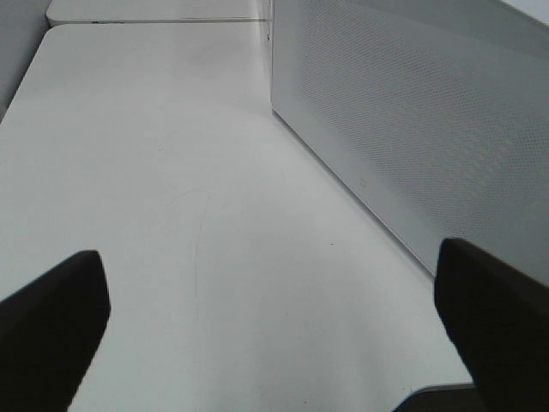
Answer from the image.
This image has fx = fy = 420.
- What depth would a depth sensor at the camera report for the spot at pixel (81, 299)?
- Close to 10.5 centimeters.
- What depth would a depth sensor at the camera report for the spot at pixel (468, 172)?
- Close to 31.4 centimeters.
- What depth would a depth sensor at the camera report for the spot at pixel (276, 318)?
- Close to 38.3 centimeters.
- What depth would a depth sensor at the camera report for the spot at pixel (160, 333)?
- Close to 37.3 centimeters.
